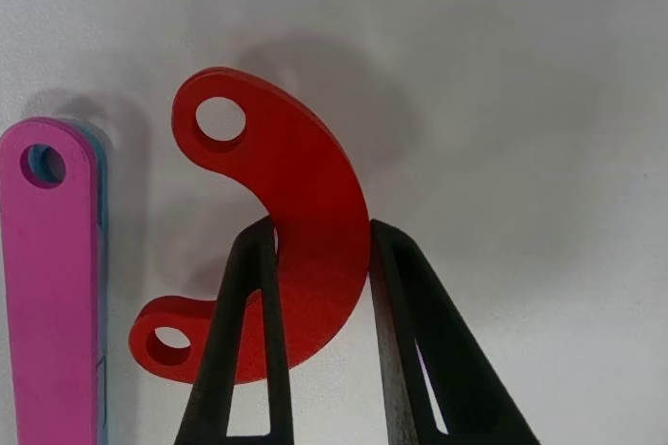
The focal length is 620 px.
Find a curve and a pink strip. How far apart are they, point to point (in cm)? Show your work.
Curve: pixel (297, 216), depth ≈ 12.1 cm
Pink strip: pixel (50, 338), depth ≈ 14.4 cm
Gap in the image plane ≈ 6.3 cm
Depth gap = 14.4 - 12.1 = 2.3 cm
Straight-line distance = √(gap in the image plane² + depth gap²) = √(6.3² + 2.3²) = 6.7 cm
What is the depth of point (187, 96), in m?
0.121
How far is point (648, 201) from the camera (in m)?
0.132
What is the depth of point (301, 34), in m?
0.122
